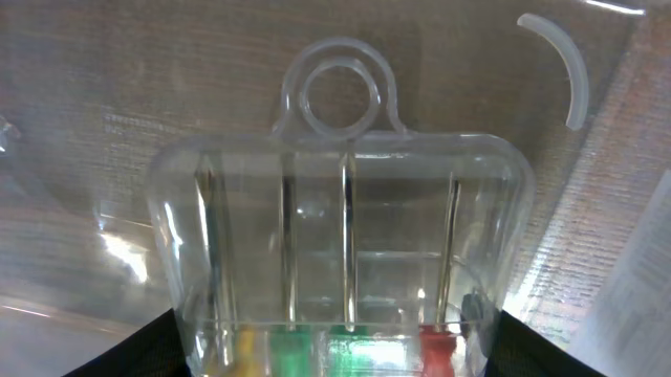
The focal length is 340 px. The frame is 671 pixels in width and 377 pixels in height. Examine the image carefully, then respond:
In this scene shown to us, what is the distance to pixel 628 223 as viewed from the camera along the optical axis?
4.56 inches

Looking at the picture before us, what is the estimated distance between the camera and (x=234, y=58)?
11.1 cm

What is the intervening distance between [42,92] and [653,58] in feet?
0.66

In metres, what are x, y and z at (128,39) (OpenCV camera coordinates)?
(-0.068, -0.050, 0.113)

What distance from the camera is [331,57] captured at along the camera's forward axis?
0.351ft

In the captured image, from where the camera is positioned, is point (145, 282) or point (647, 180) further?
point (145, 282)

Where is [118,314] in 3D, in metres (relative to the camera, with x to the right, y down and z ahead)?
(-0.097, 0.058, 0.152)

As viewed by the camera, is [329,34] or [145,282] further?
[145,282]

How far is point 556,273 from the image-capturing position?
4.90 inches

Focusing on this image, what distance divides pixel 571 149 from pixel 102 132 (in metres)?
0.16

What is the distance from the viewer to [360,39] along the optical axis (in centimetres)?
10.6

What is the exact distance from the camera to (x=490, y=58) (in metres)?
0.10

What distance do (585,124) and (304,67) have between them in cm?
9.1

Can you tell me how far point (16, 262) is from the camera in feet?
0.49

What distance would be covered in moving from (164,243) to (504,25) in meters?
0.14

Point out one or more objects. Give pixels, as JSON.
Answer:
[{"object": "case", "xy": [341, 211]}]

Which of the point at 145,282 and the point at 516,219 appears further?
the point at 145,282

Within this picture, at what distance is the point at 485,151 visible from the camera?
0.373 feet
